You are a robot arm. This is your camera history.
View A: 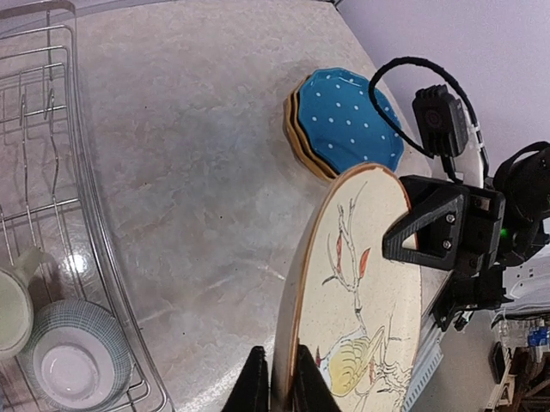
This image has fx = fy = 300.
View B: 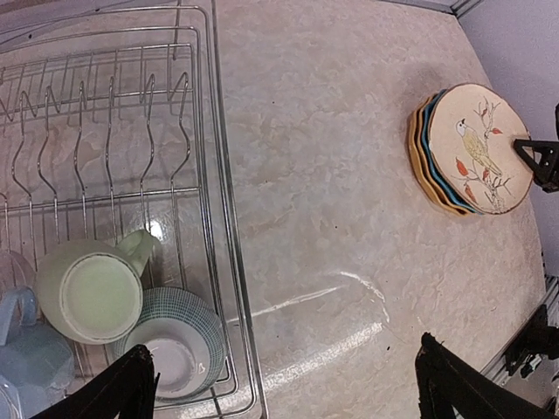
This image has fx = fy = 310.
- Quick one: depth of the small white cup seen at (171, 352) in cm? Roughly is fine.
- about 21cm
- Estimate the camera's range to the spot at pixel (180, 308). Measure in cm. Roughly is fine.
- about 24cm
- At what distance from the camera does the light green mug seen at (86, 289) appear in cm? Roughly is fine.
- about 16cm
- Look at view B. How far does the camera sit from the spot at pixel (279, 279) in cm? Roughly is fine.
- about 33cm
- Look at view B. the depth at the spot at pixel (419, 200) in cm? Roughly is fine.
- about 41cm
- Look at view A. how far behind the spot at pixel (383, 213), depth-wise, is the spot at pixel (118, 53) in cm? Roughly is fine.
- about 16cm
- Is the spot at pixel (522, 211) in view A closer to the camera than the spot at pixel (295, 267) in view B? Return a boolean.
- true
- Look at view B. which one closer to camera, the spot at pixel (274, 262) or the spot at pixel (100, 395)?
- the spot at pixel (100, 395)
